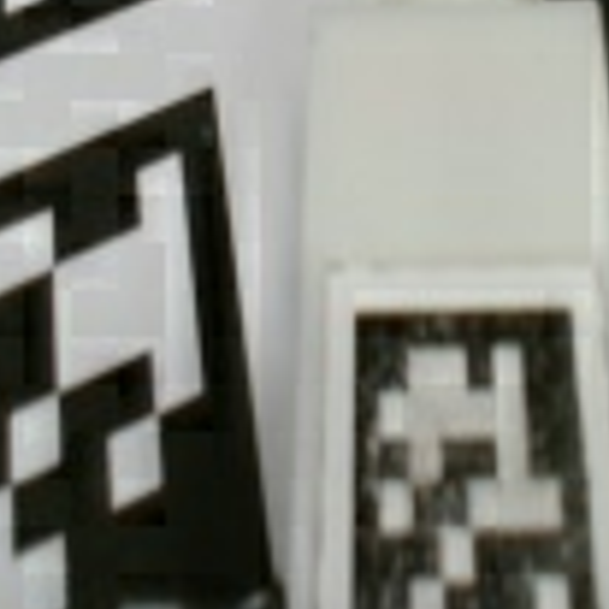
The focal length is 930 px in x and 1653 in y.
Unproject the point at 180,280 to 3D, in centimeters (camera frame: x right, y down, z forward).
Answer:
(-1.7, -0.2, 12.8)

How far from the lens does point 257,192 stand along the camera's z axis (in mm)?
131

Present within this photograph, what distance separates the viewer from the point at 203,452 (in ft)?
0.389

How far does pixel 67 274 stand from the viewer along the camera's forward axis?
0.431ft

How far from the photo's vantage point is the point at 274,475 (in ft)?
0.380

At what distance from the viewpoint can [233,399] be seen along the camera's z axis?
121 millimetres

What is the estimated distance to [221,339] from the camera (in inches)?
4.88

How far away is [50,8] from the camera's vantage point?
0.493 ft

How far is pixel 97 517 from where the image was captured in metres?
0.118

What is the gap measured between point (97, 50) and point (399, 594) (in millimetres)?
89

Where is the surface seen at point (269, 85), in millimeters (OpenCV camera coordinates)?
(-5, -18, 138)

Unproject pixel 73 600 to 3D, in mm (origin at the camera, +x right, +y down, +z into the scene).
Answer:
(-27, 19, 115)

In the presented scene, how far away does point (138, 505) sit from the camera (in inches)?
4.63

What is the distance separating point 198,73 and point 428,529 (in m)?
0.077

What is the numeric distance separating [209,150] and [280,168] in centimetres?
1.1
